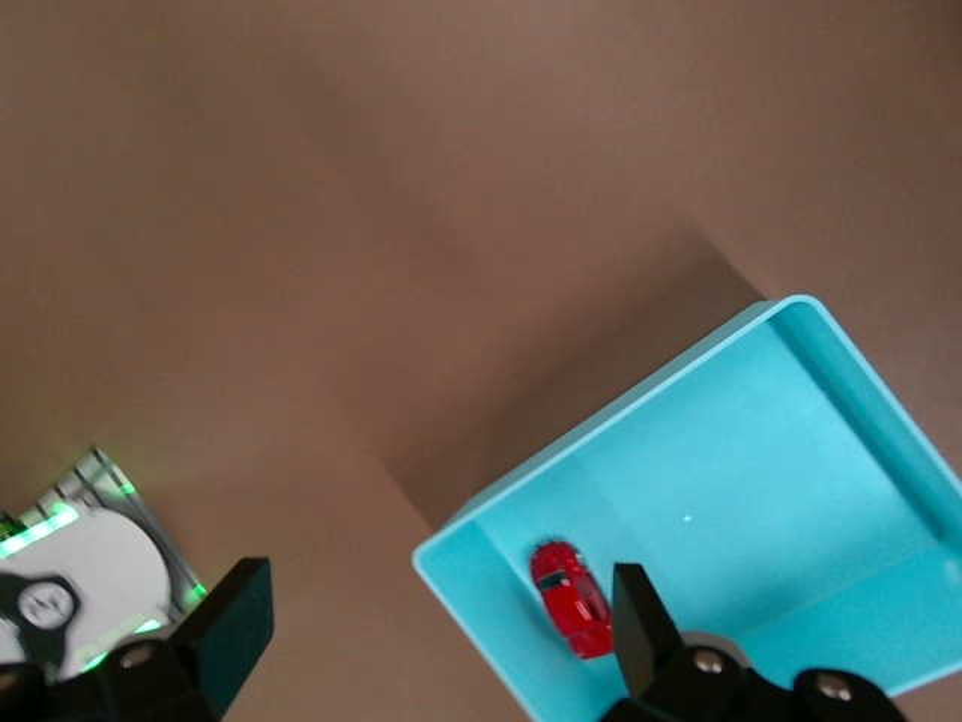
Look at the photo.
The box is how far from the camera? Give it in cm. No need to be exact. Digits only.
45

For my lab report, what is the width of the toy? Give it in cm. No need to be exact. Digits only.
5

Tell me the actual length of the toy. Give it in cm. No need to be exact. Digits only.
10

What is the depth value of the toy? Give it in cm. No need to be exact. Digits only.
46

